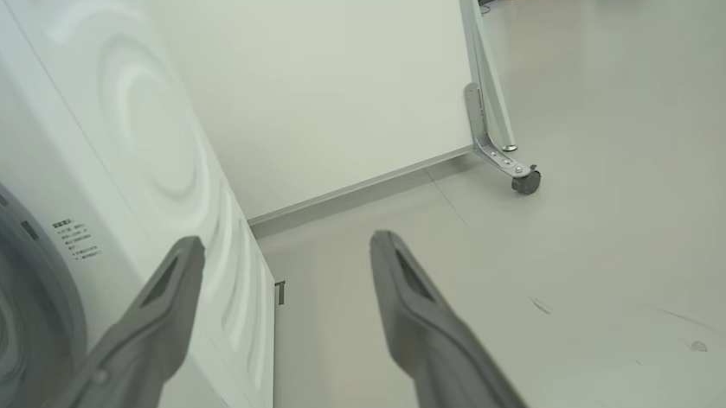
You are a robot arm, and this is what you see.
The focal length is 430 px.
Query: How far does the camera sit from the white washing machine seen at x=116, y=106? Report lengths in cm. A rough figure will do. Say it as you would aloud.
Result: forty-five centimetres
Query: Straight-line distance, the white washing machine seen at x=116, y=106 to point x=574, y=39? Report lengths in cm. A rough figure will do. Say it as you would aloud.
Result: one hundred eighty-six centimetres
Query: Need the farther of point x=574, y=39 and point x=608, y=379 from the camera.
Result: point x=574, y=39
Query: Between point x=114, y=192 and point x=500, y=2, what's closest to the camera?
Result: point x=114, y=192
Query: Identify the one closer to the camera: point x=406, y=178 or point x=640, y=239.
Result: point x=640, y=239
